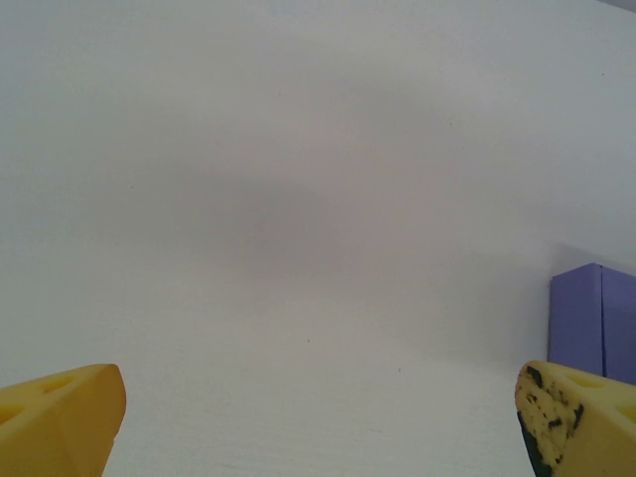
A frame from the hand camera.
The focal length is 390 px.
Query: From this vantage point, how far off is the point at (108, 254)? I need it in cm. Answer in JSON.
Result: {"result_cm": 24.1}
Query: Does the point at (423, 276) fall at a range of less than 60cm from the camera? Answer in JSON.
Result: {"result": true}
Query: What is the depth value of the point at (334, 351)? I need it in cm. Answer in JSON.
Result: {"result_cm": 24.8}
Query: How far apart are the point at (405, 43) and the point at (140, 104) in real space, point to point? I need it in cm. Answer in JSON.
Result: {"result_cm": 23.2}
